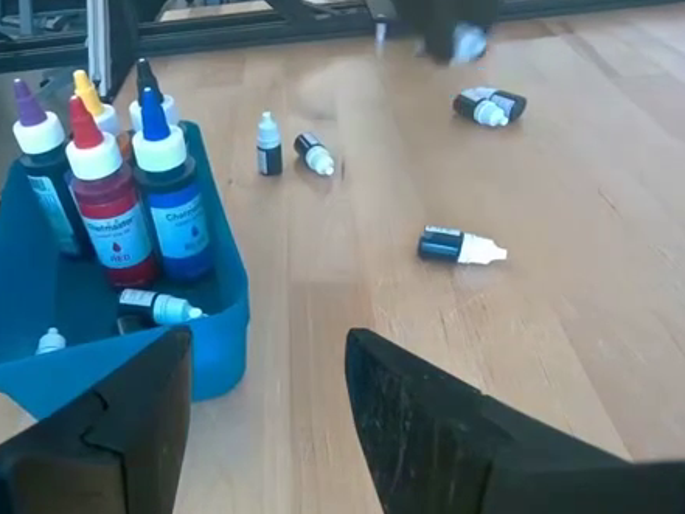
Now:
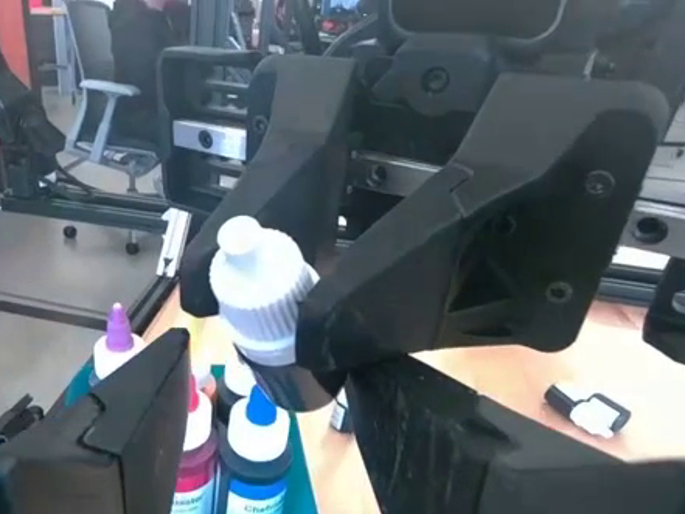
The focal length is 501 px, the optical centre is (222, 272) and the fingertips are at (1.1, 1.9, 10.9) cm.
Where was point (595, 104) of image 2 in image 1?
out of view
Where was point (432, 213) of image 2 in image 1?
out of view
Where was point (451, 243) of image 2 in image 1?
out of view
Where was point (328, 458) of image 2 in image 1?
[253, 200]
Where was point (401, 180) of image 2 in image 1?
out of view
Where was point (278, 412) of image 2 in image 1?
[172, 126]
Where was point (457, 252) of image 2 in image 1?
out of view
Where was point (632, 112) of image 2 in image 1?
out of view
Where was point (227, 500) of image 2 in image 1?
[152, 216]
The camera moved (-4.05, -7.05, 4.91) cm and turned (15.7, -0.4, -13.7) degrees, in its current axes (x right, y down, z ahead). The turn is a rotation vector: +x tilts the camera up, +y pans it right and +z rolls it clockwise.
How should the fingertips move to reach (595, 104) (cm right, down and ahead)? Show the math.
Match in image 1: out of view, so can't triangulate
Depth by eye ≈ 9.7 cm
Right of the camera = (x - centre x) * depth / focal length = (595 - 222) * 9.7 / 501 = 7.2 cm
Down from the camera = (y - centre y) * depth / focal length = (104 - 272) * 9.7 / 501 = -3.3 cm
From the fingertips = (right, down, depth) - fingertips = (7.2, -3.3, 9.7) - (1.1, 1.9, 10.9) = (6.1, -5.2, -1.2) cm
Between the fingers? no
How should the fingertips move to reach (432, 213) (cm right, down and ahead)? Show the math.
Match in image 1: out of view, so can't triangulate
Depth by eye ≈ 9.2 cm
Right of the camera = (x - centre x) * depth / focal length = (432 - 222) * 9.2 / 501 = 3.9 cm
Down from the camera = (y - centre y) * depth / focal length = (213 - 272) * 9.2 / 501 = -1.1 cm
From the fingertips = (right, down, depth) - fingertips = (3.9, -1.1, 9.2) - (1.1, 1.9, 10.9) = (2.8, -3.0, -1.7) cm
Between the fingers? no
